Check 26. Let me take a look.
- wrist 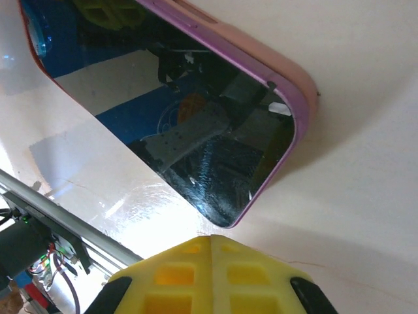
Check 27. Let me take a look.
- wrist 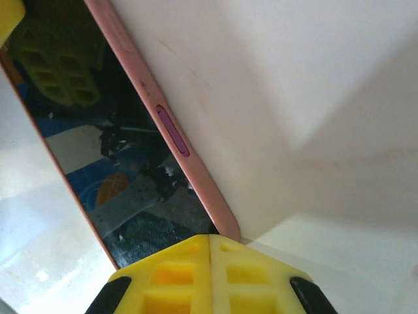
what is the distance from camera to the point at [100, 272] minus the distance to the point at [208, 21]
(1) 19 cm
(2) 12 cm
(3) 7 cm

3

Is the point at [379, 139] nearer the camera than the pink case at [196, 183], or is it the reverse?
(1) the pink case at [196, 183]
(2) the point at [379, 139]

2

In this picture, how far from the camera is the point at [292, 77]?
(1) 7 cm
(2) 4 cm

1

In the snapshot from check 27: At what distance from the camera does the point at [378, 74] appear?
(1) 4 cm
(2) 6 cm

2

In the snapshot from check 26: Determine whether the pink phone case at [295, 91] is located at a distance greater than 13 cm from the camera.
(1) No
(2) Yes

1

